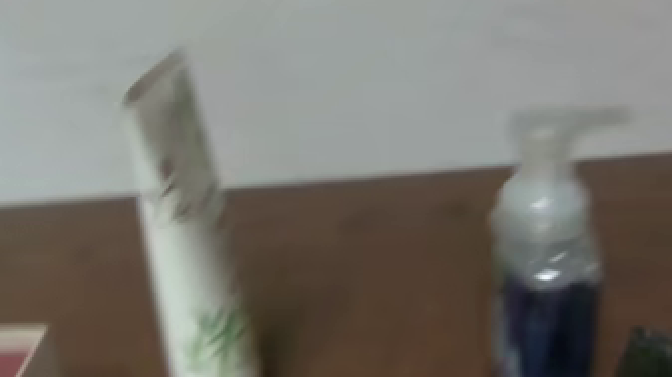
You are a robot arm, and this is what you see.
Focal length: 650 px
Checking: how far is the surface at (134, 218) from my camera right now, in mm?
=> That's 612 millimeters.
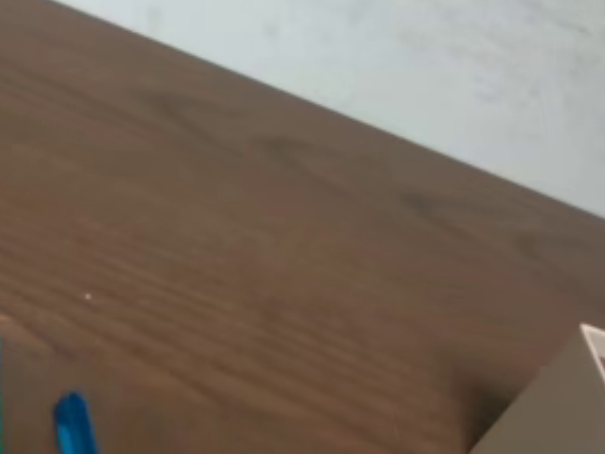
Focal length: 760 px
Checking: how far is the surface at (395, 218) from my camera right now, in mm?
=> That's 533 millimeters.
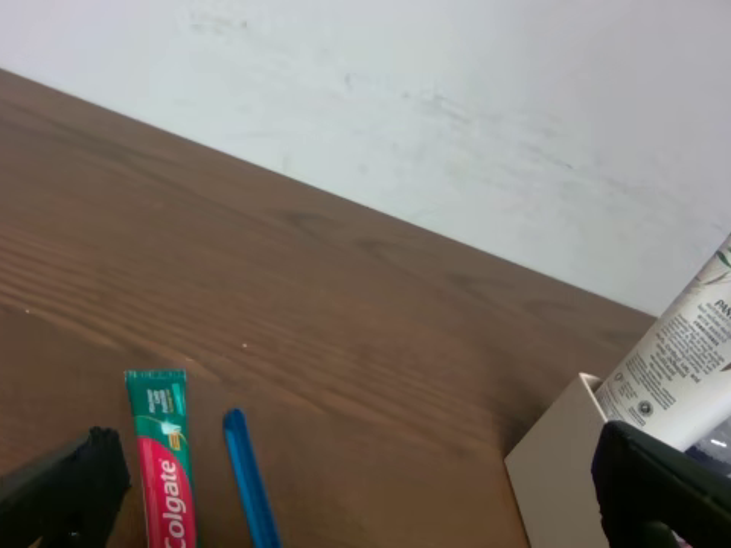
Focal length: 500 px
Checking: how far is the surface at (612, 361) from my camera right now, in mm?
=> That's 548 millimeters.
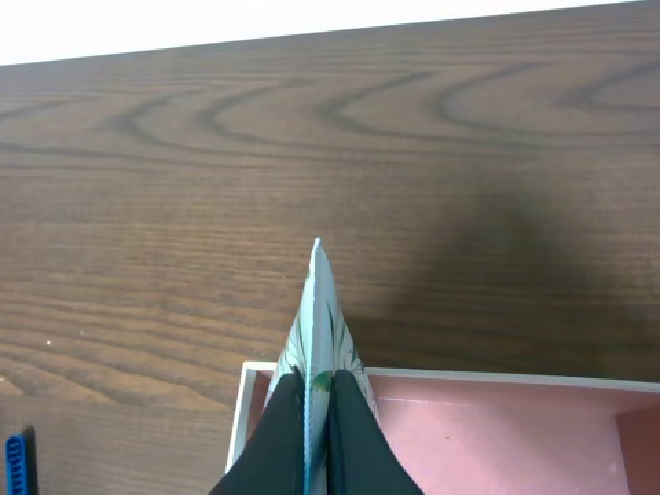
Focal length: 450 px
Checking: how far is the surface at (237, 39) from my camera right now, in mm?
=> That's 442 millimeters.
